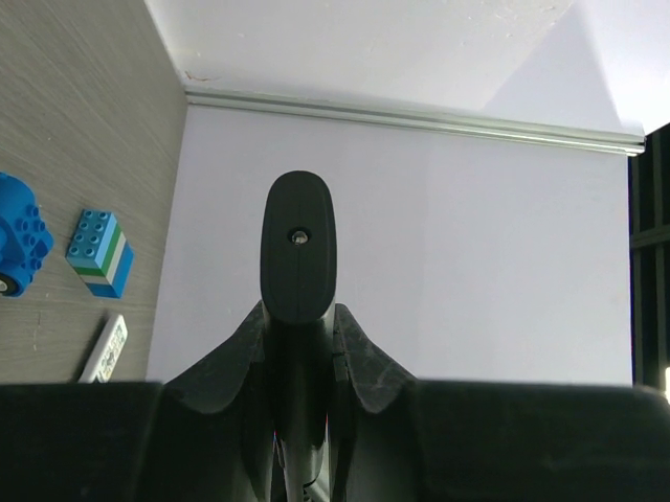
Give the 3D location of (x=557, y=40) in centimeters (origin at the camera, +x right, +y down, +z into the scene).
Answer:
(33.4, -31.8, 69.9)

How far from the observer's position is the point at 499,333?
2.924ft

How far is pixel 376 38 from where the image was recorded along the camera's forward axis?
71.2cm

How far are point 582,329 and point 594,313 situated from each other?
0.139 feet

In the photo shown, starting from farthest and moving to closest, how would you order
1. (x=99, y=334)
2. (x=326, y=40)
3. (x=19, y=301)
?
(x=326, y=40) → (x=99, y=334) → (x=19, y=301)

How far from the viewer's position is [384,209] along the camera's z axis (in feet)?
2.966

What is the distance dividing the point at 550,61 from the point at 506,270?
38.2 centimetres

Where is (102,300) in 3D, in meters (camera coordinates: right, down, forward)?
(-0.301, 0.064, 0.564)

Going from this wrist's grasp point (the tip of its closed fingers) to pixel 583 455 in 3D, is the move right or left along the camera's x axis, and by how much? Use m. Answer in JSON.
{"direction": "right", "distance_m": 0.030}

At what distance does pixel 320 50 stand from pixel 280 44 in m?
0.068

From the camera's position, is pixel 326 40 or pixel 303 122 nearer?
pixel 326 40

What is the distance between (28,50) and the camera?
0.366m

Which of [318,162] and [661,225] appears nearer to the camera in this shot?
[318,162]

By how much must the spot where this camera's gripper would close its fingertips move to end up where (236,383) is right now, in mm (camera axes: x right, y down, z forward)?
(-4, 4, -72)

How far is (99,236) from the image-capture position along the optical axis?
47.7 cm

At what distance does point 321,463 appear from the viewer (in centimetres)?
11.4

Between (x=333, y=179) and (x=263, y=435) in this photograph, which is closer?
(x=263, y=435)

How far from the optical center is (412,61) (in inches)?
30.22

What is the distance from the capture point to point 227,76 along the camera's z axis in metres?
0.842

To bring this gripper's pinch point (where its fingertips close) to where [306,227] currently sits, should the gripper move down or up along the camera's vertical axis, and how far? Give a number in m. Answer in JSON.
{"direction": "up", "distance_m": 0.023}

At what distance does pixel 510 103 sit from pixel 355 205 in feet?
1.145

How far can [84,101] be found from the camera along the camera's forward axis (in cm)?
47.1

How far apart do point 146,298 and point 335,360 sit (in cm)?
72.5

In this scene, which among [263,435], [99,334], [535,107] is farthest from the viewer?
[535,107]

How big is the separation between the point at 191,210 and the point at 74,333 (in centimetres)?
39.7

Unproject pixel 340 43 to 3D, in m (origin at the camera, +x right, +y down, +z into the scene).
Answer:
(0.008, -0.333, 0.726)

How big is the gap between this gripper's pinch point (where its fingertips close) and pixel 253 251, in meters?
0.726
